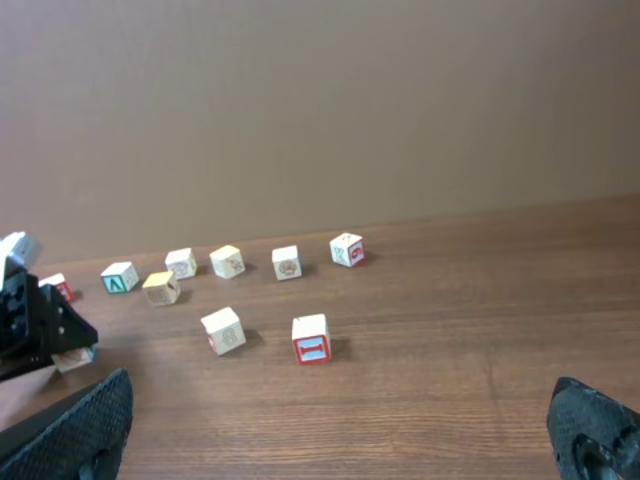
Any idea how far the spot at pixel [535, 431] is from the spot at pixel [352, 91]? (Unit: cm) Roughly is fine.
around 43 cm
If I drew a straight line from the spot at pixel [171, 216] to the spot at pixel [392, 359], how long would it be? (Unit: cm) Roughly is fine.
around 43 cm
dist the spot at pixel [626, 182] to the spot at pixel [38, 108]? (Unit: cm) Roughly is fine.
around 82 cm
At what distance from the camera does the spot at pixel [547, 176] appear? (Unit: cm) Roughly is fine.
around 58 cm
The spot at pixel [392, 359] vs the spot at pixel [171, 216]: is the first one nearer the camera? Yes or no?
yes
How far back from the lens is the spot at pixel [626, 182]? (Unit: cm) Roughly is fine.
around 57 cm
